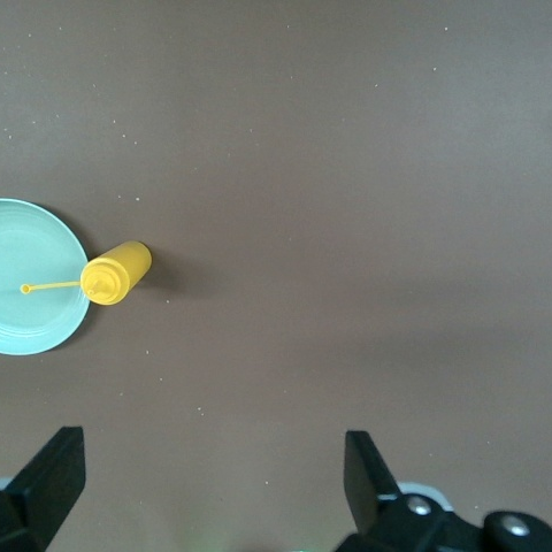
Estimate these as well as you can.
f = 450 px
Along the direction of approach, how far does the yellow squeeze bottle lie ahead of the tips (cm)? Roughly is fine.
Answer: 26 centimeters
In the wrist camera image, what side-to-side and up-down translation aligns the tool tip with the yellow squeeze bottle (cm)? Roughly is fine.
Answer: left 12 centimeters, up 3 centimeters
